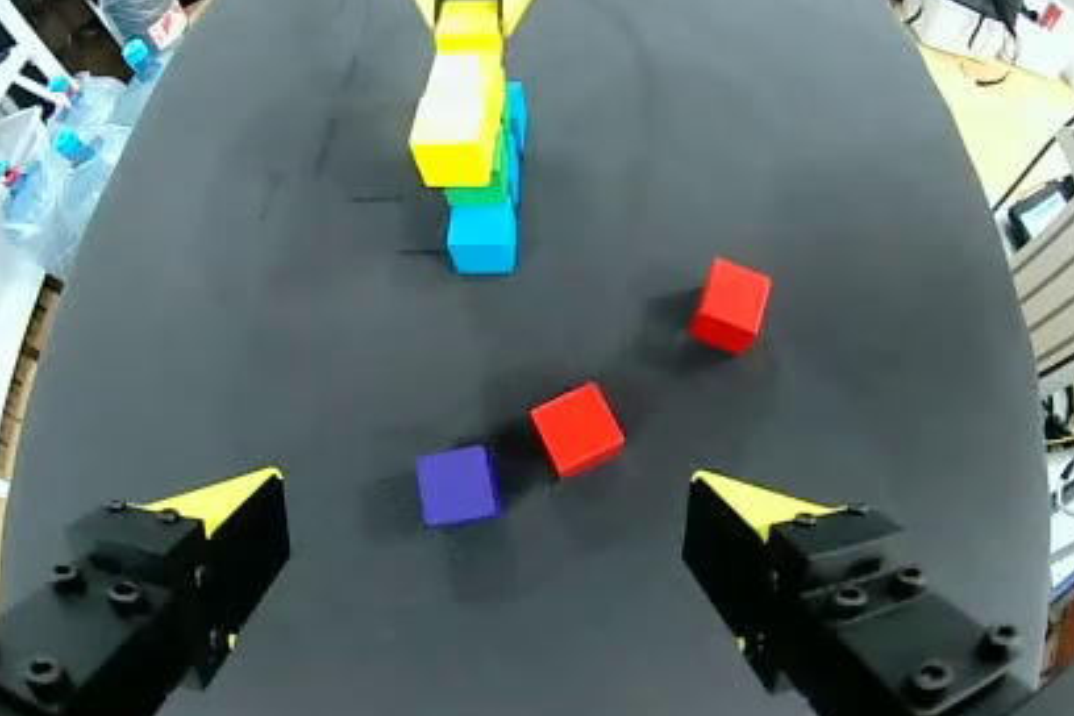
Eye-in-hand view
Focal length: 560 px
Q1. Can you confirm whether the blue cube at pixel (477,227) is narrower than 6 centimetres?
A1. Yep

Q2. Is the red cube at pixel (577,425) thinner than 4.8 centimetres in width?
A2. Yep

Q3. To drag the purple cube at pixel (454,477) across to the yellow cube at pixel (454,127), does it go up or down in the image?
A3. Up

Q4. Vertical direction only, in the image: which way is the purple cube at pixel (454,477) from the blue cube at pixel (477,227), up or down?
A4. Down

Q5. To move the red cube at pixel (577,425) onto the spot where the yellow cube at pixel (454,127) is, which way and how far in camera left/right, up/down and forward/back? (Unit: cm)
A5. 5.2 centimetres left, then 12.5 centimetres up, then 0.4 centimetres forward

